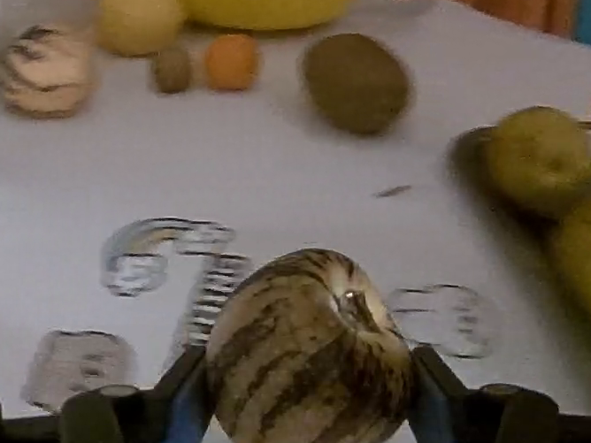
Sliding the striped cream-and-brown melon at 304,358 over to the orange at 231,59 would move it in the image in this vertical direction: up.
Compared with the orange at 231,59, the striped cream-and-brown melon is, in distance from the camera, closer.
